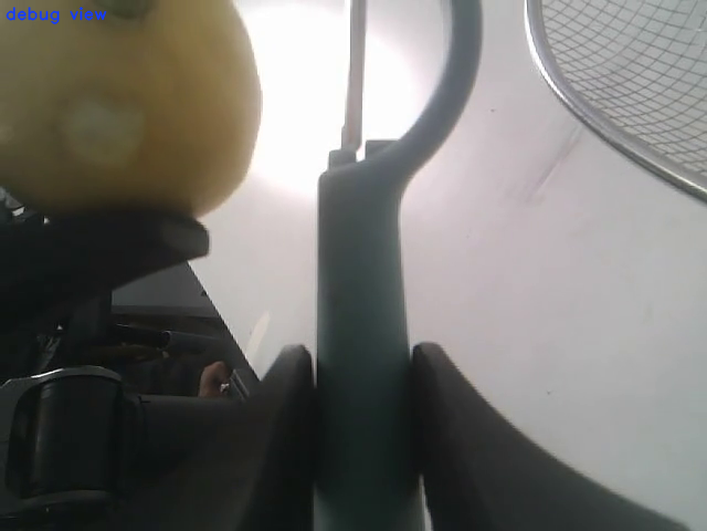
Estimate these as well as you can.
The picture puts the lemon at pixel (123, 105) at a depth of 3 inches.
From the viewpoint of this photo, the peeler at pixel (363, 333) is 4 inches away.
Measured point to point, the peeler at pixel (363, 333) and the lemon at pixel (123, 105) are 2 inches apart.
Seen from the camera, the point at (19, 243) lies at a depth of 4 inches.
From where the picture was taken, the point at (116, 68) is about 3 inches away.
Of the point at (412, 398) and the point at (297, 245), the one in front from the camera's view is the point at (412, 398).
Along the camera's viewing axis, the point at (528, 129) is 12 inches out.
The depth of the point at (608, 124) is 7 inches.
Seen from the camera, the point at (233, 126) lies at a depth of 4 inches.
